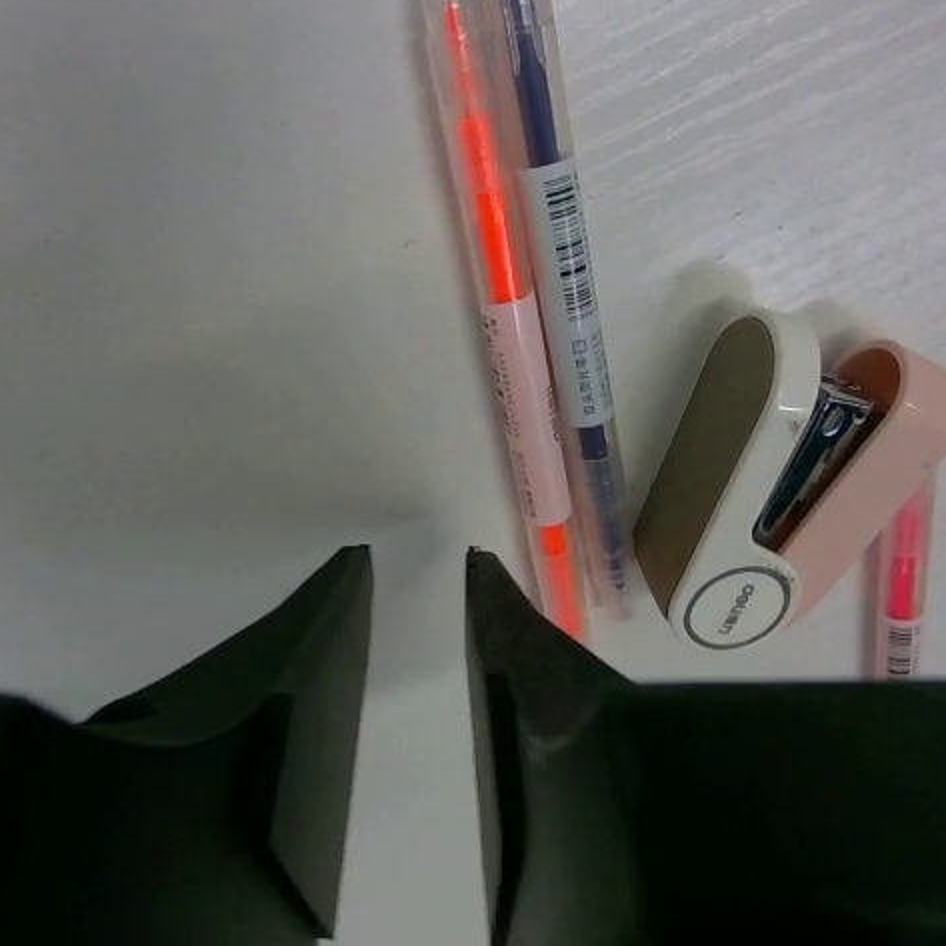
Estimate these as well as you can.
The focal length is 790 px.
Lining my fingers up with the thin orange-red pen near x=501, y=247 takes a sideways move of 1.6 centimeters to the right.
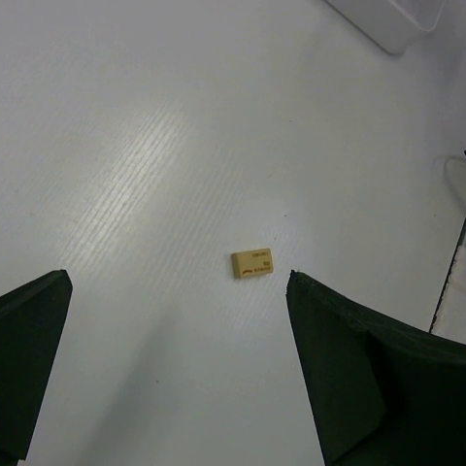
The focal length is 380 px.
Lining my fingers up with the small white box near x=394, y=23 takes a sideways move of 22.0 centimeters to the right.
